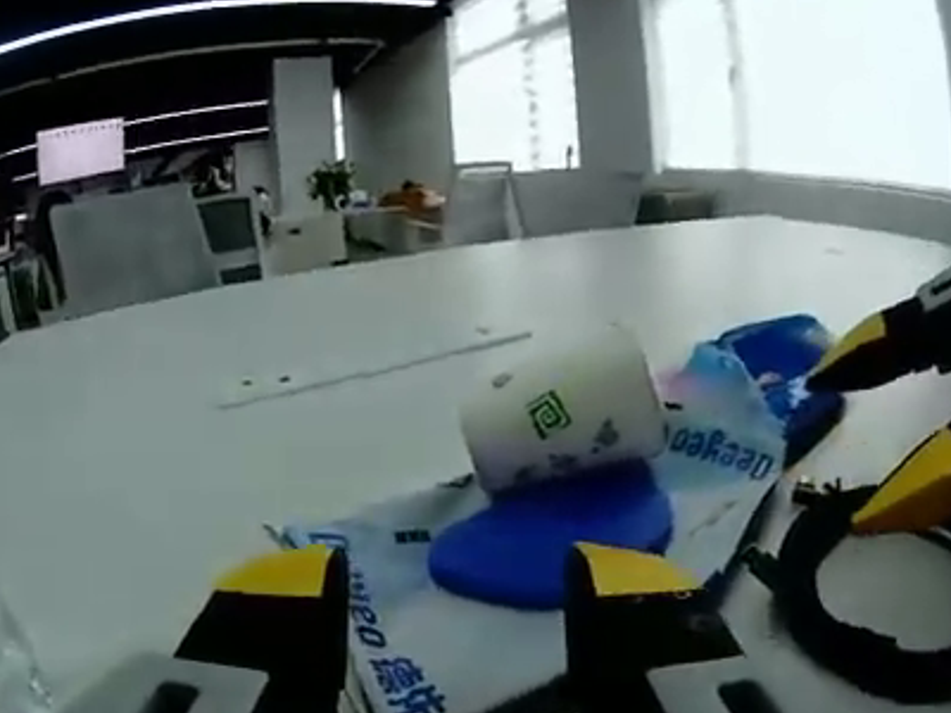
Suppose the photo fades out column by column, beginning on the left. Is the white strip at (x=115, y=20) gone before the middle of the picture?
Yes.

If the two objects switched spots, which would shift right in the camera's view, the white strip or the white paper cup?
The white strip.

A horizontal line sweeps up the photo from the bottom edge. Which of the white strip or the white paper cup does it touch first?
The white paper cup.

